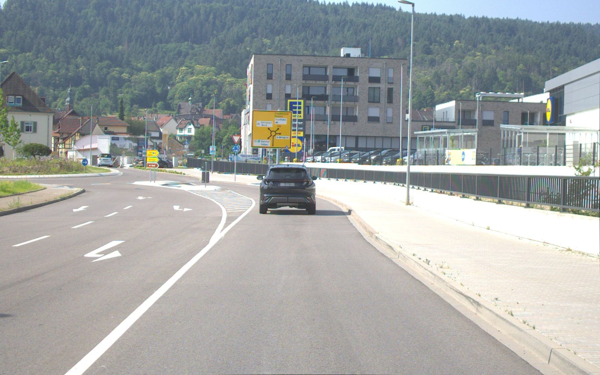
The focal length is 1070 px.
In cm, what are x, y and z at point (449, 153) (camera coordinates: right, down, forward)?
(1088, -213, 7684)

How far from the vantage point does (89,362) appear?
27.9 ft

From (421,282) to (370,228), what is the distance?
41.4 feet

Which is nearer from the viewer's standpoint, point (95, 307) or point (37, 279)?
point (95, 307)

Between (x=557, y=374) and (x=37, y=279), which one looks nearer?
(x=557, y=374)

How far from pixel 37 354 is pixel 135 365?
940mm

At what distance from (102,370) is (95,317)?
2.93 meters

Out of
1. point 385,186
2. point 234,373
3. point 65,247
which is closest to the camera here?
point 234,373

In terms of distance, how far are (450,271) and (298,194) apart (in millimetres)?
19399

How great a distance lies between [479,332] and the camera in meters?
10.3

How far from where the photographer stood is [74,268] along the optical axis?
16.3 metres

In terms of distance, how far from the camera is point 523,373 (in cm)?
816

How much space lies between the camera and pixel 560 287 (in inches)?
516

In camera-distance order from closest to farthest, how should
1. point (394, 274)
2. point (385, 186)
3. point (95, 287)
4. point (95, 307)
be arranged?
point (95, 307) < point (95, 287) < point (394, 274) < point (385, 186)

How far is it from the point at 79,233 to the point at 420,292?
12971 mm

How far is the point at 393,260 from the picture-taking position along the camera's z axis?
18.1 metres

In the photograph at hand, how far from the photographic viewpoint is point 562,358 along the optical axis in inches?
328

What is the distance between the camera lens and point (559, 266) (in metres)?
16.1

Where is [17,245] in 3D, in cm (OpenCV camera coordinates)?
(-549, 120, 2091)

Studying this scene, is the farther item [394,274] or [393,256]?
[393,256]

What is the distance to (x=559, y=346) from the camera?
872 cm

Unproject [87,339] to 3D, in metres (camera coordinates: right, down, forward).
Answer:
(-1.90, 1.39, 9.65)

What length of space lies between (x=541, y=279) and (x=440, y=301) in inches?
86.1
